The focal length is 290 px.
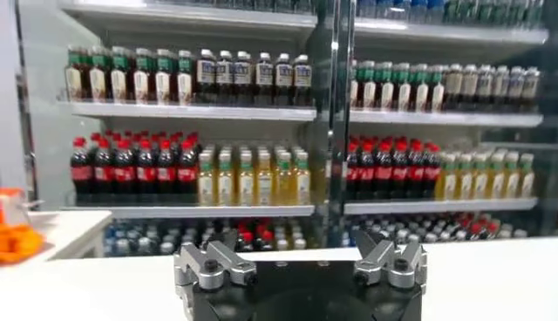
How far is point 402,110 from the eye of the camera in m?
1.134

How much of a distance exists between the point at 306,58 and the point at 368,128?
503 millimetres

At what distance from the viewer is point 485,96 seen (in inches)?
46.15

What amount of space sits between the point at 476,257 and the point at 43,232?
923 millimetres

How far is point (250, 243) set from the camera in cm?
108.9

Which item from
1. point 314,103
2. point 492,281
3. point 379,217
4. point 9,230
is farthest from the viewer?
point 379,217

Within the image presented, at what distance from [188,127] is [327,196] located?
70.6cm

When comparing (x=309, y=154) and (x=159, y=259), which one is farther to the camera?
(x=309, y=154)

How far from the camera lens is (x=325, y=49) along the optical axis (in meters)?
0.971

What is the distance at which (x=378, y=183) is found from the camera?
1138mm

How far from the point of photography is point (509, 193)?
121.7 centimetres

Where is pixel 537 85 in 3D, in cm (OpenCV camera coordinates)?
(108.1, -33.0, 119.3)

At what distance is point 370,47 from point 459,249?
1.017 m

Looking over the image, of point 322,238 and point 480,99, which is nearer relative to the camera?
point 322,238

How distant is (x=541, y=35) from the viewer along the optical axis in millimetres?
1130

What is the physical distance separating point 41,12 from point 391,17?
118.4 centimetres

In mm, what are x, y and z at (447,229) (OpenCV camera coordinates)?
(744, 286, 1261)

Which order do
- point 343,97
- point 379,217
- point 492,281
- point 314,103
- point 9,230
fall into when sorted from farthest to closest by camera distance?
point 379,217, point 314,103, point 343,97, point 9,230, point 492,281

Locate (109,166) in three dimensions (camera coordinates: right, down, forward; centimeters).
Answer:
(-58.4, 0.4, 98.2)

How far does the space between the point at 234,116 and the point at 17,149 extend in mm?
660

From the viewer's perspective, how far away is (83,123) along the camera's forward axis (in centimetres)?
115.6

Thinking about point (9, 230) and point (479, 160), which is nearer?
point (9, 230)

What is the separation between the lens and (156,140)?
3.707 feet
